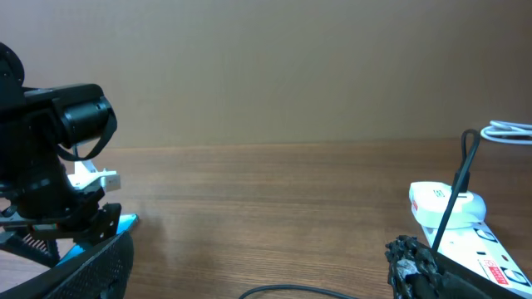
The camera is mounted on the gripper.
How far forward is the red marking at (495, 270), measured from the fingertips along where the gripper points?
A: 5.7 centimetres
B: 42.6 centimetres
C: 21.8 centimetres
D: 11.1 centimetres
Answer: D: 11.1 centimetres
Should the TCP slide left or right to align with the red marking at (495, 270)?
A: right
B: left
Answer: A: right
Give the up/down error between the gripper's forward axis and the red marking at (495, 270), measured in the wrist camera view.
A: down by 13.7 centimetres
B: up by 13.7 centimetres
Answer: A: down by 13.7 centimetres
